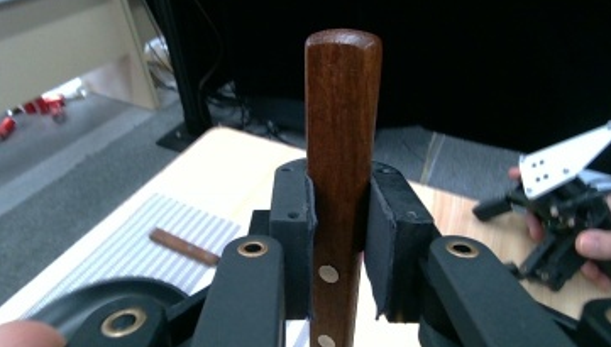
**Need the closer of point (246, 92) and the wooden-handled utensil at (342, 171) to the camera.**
the wooden-handled utensil at (342, 171)

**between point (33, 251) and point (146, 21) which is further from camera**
point (146, 21)

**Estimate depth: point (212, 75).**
1.59 m

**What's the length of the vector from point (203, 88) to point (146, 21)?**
0.62 m

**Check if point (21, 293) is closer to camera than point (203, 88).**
yes

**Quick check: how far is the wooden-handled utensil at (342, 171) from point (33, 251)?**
1.57 m

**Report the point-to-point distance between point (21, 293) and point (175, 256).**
0.17 m

